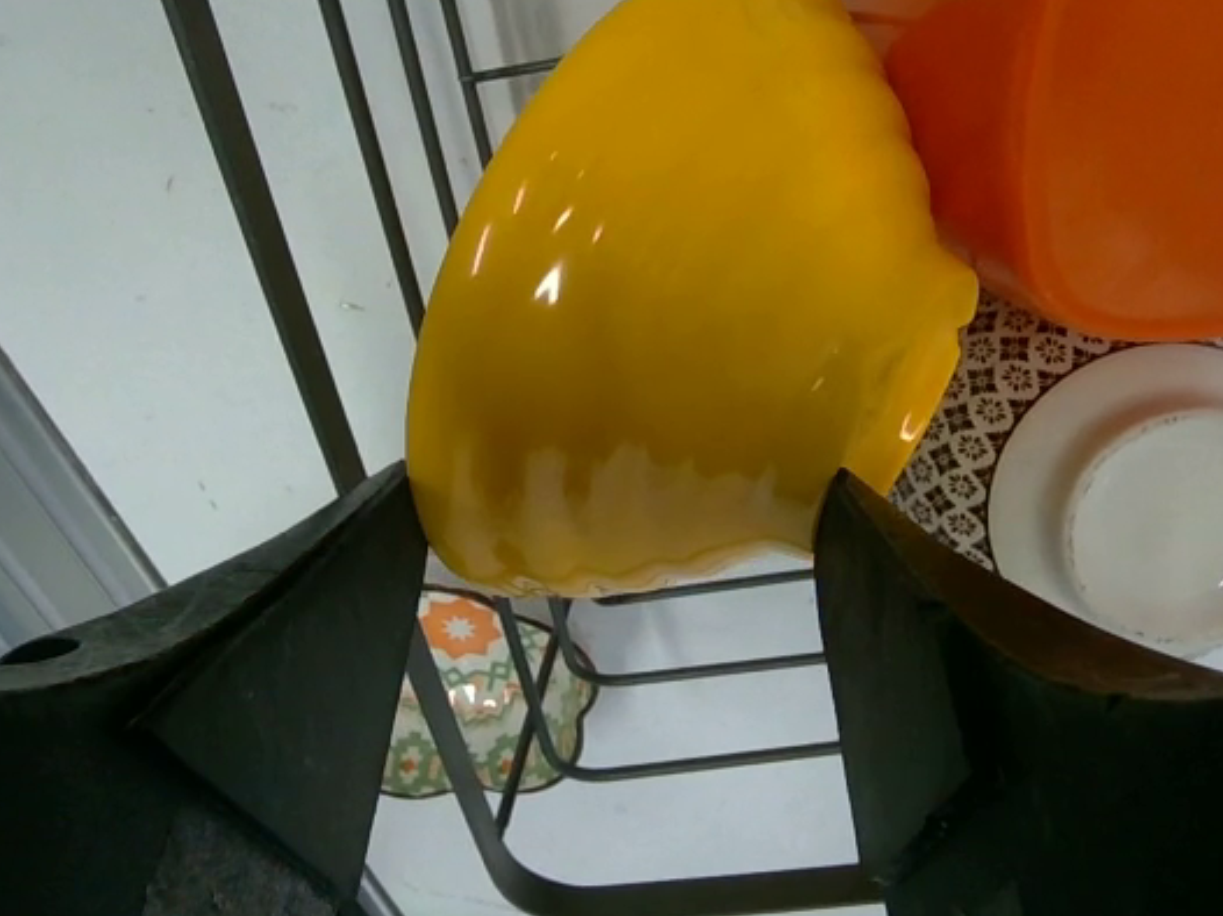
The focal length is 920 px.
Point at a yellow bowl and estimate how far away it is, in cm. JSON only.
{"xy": [703, 305], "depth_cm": 12.8}
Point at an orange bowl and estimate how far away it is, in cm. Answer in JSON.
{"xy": [1114, 12], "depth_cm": 13.4}
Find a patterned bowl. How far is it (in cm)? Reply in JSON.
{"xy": [463, 631], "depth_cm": 32.2}
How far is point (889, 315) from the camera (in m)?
0.14
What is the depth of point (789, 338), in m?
0.13
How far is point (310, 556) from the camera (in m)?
0.10
